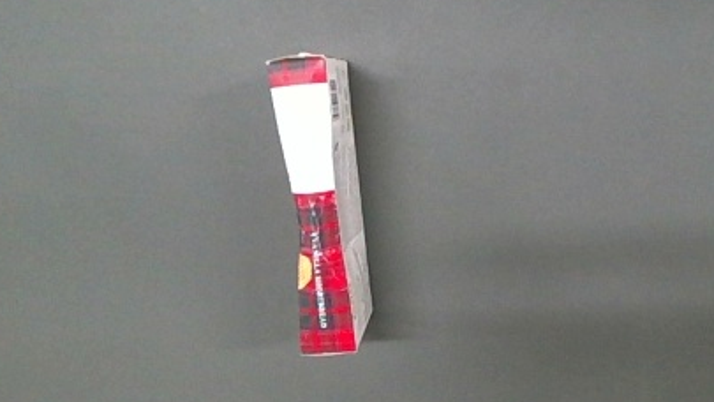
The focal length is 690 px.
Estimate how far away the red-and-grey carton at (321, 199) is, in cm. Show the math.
Real size: about 21.8 cm
Edge pixels: (305, 53), (338, 352)
Size in the image = sqrt((338 - 305)^2 + (352 - 53)^2) = 301 px
Depth = focal length * real size / size in the image = 690 * 21.8 / 301 = 50.0 cm
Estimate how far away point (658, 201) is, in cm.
53.4
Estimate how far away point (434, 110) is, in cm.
51.9
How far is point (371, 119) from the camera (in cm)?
52.1
